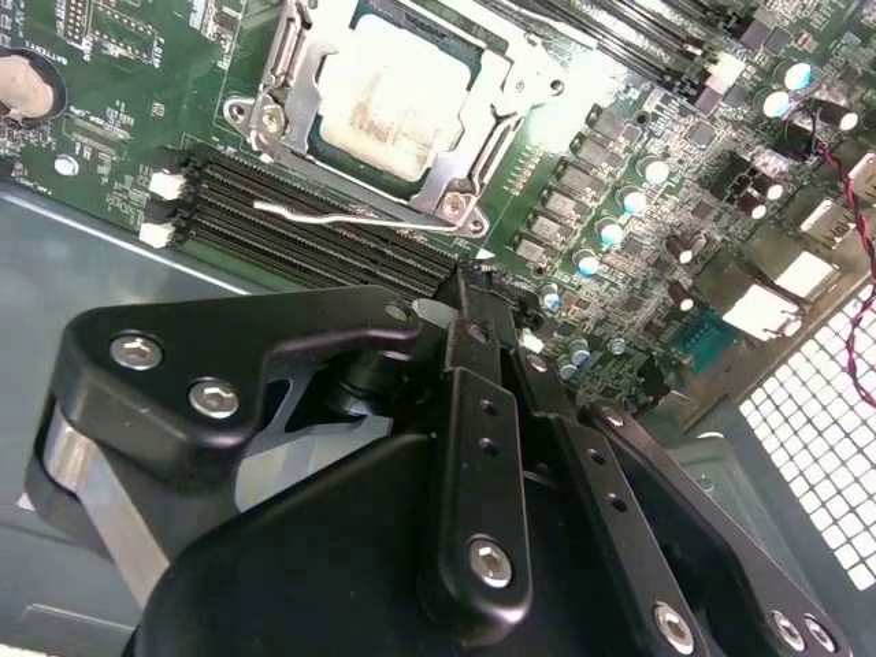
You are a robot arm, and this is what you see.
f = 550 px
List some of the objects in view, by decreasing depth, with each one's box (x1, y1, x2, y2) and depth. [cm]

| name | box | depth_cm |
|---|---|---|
| silver capacitor | [606, 337, 627, 356] | 23.5 |
| silver capacitor | [557, 357, 578, 381] | 23.5 |
| silver capacitor | [569, 338, 591, 367] | 23.1 |
| silver capacitor | [541, 283, 561, 312] | 21.6 |
| green computer motherboard | [0, 0, 876, 405] | 20.2 |
| silver capacitor | [636, 155, 671, 185] | 18.6 |

